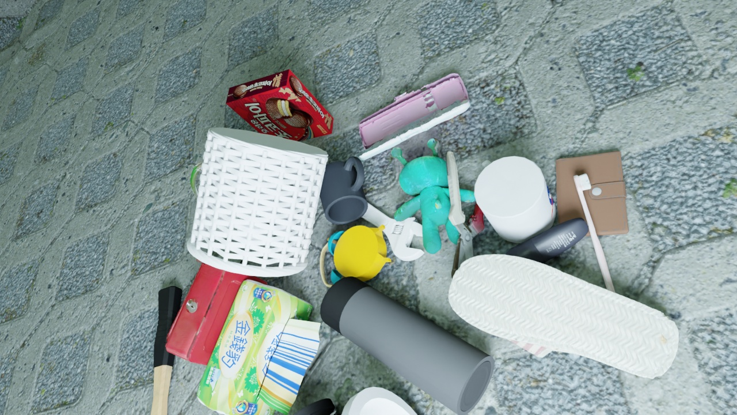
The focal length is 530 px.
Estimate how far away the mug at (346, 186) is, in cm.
85.8
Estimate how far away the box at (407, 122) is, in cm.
89.1
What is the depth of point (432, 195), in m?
0.77
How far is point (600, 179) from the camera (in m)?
0.71
